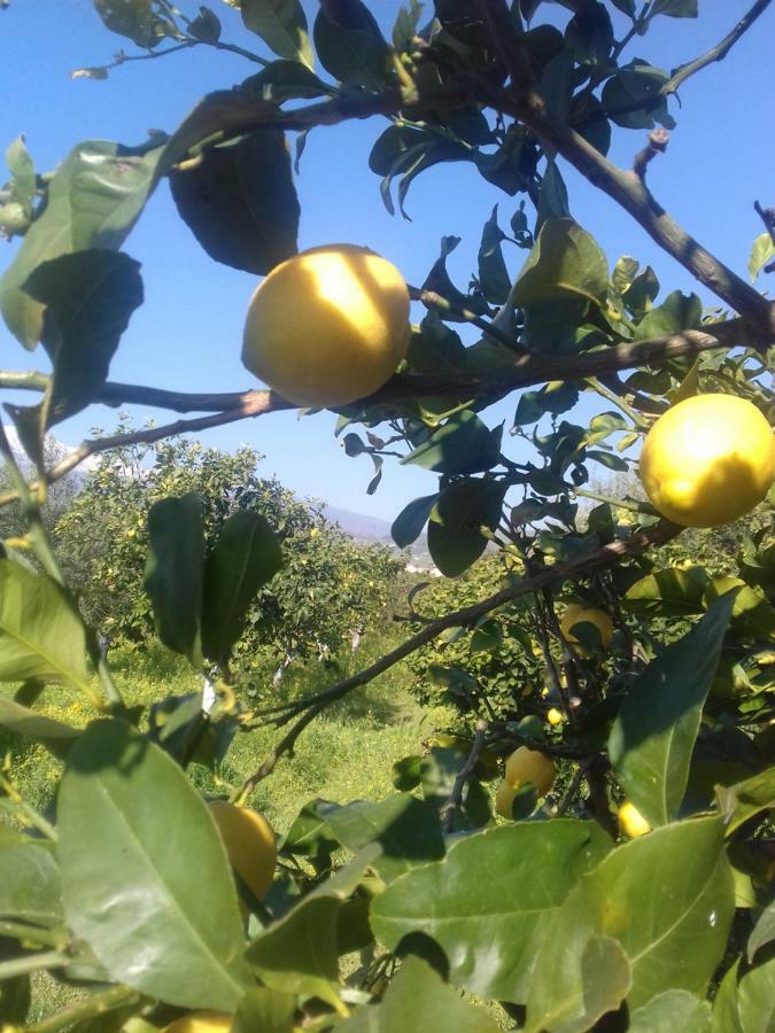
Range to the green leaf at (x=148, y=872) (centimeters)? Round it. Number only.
35
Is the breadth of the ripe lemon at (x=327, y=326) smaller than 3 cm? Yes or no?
No.
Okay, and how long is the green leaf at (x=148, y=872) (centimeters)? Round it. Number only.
10
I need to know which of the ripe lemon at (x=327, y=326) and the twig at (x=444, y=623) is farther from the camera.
twig
